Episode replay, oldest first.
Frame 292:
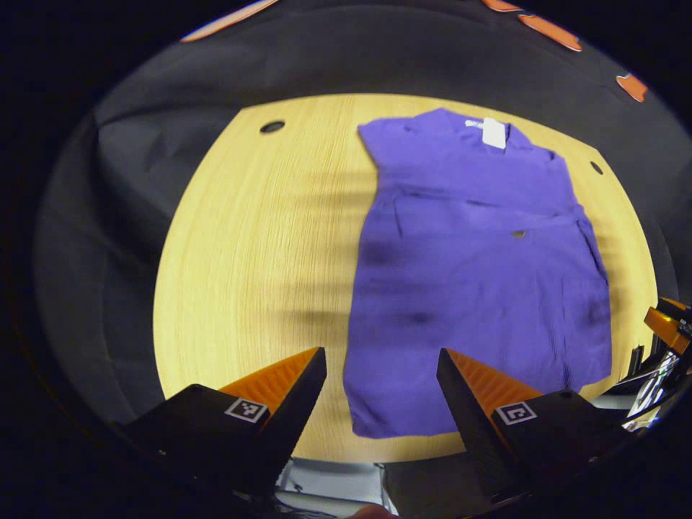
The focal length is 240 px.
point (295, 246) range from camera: 297 millimeters
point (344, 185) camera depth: 325 millimeters
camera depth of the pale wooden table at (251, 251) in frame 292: 301 millimeters
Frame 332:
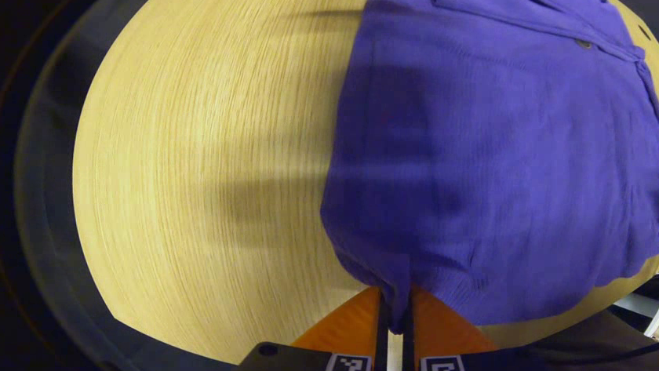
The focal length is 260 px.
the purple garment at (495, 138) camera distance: 135 millimeters
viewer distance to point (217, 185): 165 millimeters
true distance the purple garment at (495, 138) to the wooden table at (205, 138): 202 millimeters
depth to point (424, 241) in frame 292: 276 millimeters
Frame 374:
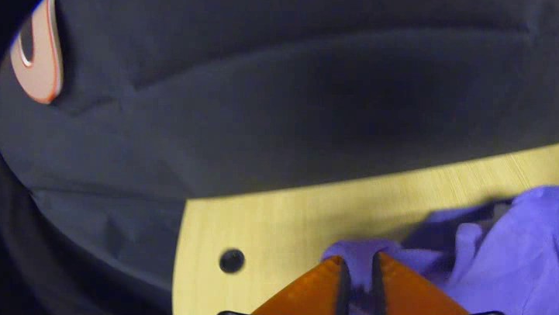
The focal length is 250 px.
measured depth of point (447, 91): 185 millimeters
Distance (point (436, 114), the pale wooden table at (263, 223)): 360 millimeters
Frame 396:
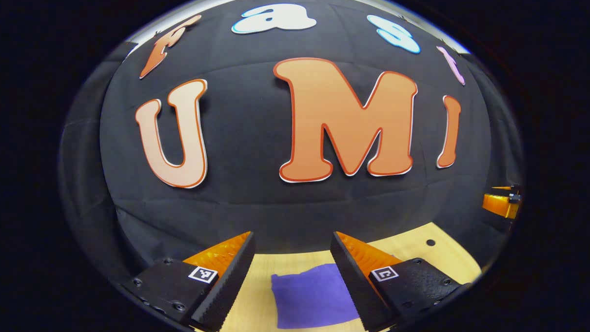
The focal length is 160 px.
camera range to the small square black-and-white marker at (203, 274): 54 millimeters
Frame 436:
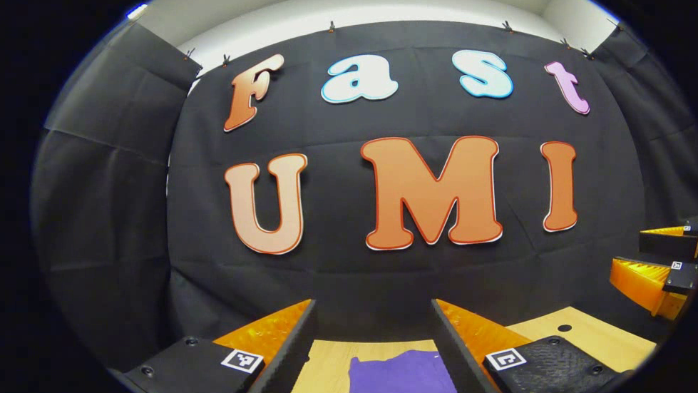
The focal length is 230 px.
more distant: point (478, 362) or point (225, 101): point (225, 101)
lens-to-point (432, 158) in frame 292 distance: 326 millimeters
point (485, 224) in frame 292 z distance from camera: 272 millimeters
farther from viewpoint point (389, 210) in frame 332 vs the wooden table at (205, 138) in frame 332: the wooden table at (205, 138) in frame 332
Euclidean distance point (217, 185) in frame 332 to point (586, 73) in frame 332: 341 millimeters
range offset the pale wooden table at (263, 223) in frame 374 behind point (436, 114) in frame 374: 233 millimeters
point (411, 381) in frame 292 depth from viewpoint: 217 millimeters
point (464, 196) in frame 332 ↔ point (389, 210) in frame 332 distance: 48 millimeters
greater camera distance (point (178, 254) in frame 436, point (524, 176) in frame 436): point (178, 254) in frame 436
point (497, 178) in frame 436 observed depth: 513 millimeters
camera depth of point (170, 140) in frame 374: 270 millimeters
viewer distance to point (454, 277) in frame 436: 554 millimeters
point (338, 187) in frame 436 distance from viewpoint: 599 millimeters
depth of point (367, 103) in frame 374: 213 millimeters
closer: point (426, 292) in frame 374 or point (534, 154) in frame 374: point (426, 292) in frame 374
